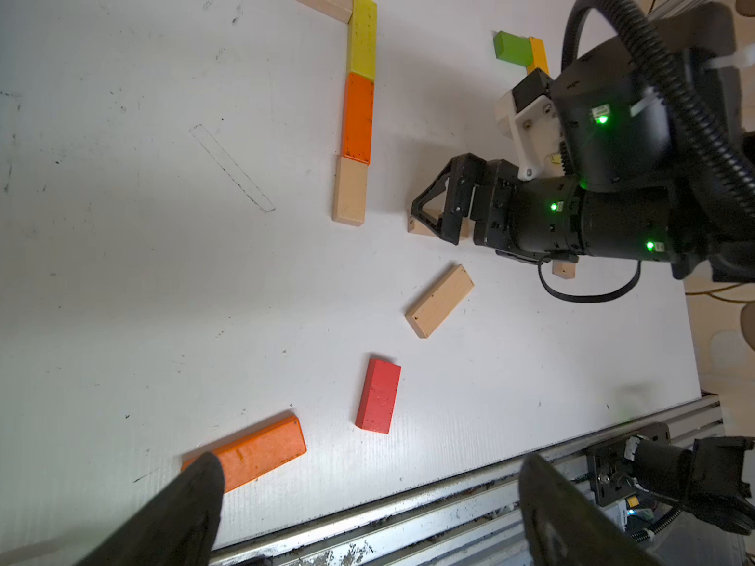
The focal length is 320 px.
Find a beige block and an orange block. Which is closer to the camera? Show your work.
Beige block: pixel (439, 302), depth ≈ 34.0 cm
Orange block: pixel (275, 444), depth ≈ 25.8 cm
Compare the depths: 25.8 < 34.0
Closer to the camera: orange block
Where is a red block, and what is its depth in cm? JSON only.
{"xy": [381, 382], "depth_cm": 30.3}
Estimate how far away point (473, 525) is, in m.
0.344
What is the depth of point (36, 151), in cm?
22.8
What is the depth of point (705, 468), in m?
0.376
